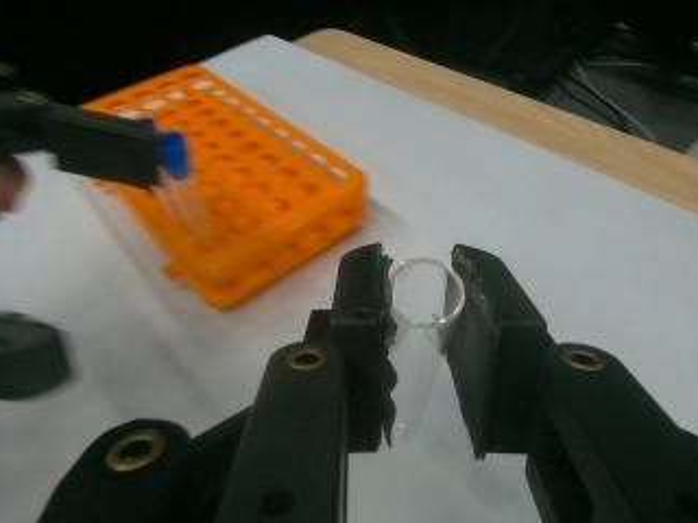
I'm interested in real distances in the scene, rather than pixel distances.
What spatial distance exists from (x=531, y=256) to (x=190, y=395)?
225 millimetres

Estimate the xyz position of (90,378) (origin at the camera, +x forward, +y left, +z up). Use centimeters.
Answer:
(27.7, 14.8, -6.7)

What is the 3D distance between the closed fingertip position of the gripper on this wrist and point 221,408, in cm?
18.1

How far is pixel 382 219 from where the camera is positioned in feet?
1.13

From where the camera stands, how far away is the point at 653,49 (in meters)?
1.51

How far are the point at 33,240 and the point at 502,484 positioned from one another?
361mm

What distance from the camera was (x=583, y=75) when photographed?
1.67m

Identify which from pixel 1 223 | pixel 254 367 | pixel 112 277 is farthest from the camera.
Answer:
pixel 1 223

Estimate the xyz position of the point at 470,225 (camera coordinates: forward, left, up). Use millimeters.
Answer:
(332, -86, 26)

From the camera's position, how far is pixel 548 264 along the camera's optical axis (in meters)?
0.30

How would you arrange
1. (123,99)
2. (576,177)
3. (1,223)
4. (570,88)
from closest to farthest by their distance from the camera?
(576,177) → (1,223) → (123,99) → (570,88)

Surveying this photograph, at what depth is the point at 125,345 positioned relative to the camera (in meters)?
0.29

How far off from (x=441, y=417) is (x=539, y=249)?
138 millimetres

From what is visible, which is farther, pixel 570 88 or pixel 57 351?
pixel 570 88

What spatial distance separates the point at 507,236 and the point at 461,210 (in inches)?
1.58

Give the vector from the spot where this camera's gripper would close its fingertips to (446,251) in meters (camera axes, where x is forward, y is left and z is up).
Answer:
(0.206, -0.052, 0.013)

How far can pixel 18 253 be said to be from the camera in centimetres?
35.5

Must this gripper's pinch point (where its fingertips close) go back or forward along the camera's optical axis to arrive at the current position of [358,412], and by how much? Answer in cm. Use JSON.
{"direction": "back", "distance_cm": 4.2}

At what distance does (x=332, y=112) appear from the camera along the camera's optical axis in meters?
0.45

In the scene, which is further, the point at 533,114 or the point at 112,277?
the point at 533,114

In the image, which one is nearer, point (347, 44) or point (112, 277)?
point (112, 277)

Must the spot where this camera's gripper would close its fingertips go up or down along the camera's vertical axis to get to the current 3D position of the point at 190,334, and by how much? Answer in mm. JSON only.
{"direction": "down", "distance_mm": 38}

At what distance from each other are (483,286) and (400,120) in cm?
38.3

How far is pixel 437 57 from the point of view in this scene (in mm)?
1514

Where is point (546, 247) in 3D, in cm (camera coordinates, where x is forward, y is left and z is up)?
(31.2, -13.3, 1.0)

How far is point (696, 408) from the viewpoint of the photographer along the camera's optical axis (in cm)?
22.9

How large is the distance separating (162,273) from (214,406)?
114 millimetres
